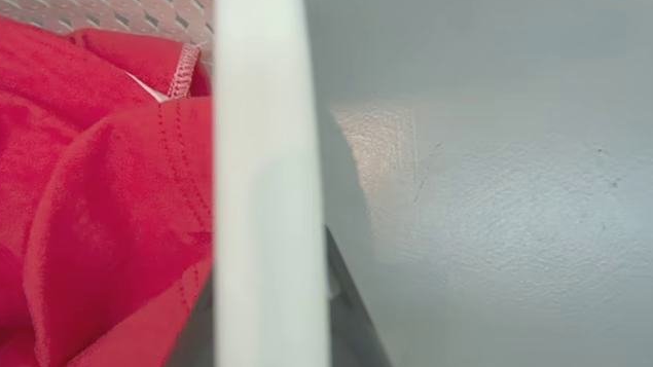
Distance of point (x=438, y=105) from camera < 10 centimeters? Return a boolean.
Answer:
false
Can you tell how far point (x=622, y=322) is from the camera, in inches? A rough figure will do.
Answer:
7 inches
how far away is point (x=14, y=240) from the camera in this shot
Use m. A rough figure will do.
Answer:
0.16 meters
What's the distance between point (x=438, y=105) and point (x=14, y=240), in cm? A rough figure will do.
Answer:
16 centimeters
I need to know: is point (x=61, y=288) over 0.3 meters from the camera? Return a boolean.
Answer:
false
